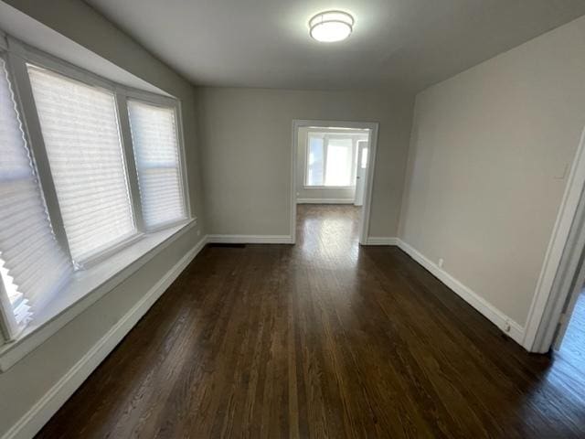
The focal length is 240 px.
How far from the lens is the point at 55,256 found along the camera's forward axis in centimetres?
163

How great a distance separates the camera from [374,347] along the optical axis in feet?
6.34

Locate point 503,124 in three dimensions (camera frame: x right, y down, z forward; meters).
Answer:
(1.90, -0.86, 2.19)

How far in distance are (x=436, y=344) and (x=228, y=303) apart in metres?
1.91

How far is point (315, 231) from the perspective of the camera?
16.4 feet

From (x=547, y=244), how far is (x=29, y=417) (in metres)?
3.41

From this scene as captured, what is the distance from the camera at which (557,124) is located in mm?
1749

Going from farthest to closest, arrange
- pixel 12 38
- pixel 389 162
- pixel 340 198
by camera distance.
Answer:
pixel 340 198, pixel 389 162, pixel 12 38

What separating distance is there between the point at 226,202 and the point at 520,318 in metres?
3.78

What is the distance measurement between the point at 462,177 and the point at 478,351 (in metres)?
1.74

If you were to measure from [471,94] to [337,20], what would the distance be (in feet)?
5.92

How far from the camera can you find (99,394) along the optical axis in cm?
151

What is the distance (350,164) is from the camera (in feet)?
25.6

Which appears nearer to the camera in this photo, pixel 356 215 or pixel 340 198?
pixel 356 215

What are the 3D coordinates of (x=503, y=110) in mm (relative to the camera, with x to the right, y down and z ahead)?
(1899, -985, 2182)

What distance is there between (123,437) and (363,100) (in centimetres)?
428

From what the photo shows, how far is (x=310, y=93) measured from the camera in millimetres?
3643

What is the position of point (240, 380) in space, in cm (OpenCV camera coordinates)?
(-35, 108, 163)

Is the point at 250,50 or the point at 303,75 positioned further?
the point at 303,75

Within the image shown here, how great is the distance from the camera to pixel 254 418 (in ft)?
4.56

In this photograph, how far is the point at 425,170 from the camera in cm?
340

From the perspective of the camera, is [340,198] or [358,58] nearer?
[358,58]

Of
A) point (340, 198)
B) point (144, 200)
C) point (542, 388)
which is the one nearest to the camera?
point (542, 388)
